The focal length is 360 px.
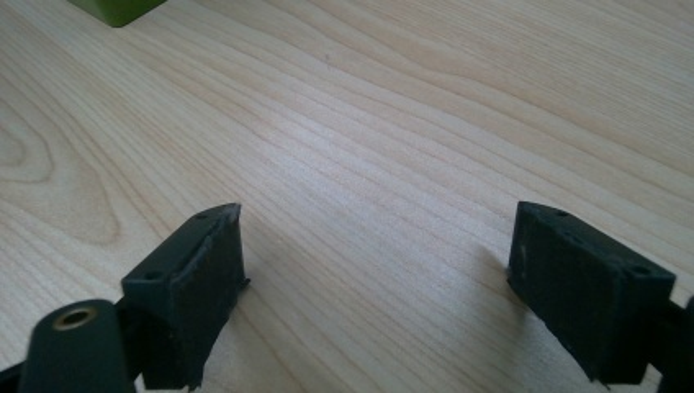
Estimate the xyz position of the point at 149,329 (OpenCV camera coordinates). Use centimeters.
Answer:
(-3.5, 2.4, 6.4)

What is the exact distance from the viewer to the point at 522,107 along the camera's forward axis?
17.2 centimetres

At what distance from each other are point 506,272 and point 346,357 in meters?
0.066

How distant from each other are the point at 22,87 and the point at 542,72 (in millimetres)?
268

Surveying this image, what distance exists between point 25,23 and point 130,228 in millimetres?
165

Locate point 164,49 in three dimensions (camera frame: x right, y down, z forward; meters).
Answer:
(-0.100, -0.080, 0.194)

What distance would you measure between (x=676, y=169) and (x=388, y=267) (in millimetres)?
135

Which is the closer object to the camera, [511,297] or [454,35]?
[511,297]

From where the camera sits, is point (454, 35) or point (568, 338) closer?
point (568, 338)

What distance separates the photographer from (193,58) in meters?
0.191

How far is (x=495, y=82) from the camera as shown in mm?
180

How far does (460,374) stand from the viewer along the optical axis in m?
0.115

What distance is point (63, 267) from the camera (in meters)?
0.134

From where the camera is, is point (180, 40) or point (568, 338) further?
point (180, 40)

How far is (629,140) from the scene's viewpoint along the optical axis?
16.2cm

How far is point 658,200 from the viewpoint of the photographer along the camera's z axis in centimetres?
14.6

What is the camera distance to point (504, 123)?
16.7 cm

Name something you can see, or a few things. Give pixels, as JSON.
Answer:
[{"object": "green box", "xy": [115, 7]}]
